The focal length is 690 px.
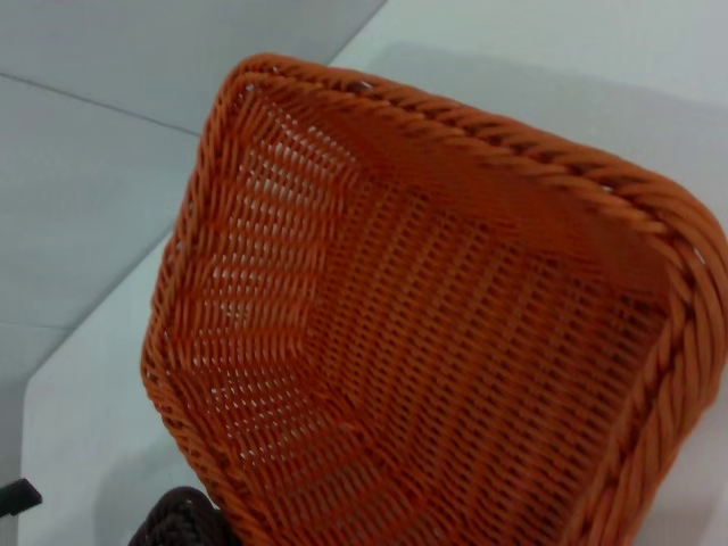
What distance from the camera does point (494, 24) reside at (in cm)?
38.4

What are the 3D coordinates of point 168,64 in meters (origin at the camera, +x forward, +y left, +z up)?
(0.462, 0.135, 0.140)

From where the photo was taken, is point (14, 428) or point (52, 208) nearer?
point (52, 208)

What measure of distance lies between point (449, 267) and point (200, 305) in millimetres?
154

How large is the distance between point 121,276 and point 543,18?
0.48 meters

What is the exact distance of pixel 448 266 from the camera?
1.221 ft

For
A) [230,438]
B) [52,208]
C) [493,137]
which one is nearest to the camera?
[493,137]

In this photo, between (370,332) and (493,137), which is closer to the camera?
(493,137)

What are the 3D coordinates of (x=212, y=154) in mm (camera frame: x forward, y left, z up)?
(389, 90, 68)

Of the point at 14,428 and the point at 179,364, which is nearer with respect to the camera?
the point at 179,364

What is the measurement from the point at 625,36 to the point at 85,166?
0.40 m

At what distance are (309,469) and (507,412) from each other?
0.11m

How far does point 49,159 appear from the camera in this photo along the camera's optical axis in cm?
51.2

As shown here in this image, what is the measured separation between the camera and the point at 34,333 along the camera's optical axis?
2.387ft

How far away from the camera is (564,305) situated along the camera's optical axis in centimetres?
31.6

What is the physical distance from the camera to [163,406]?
388mm

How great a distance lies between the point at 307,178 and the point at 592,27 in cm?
18.2

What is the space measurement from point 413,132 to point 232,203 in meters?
0.16

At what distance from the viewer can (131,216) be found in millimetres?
601

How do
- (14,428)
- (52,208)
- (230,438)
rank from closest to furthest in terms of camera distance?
(230,438) < (52,208) < (14,428)

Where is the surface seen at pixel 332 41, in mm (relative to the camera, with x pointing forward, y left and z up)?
(476, 27, 161)

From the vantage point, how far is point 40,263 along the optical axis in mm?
622

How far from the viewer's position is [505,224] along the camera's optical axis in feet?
1.09
